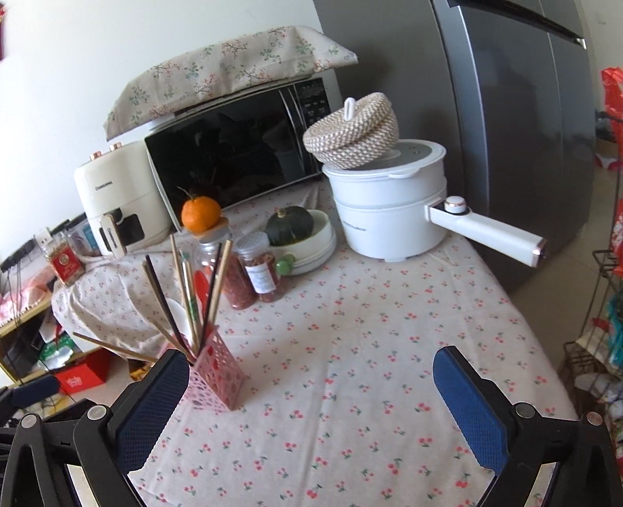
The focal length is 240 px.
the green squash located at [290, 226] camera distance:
55.8 cm
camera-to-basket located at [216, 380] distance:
33.1 cm
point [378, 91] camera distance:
69.9 cm
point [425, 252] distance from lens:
52.9 cm
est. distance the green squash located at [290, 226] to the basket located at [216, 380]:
32.5 cm
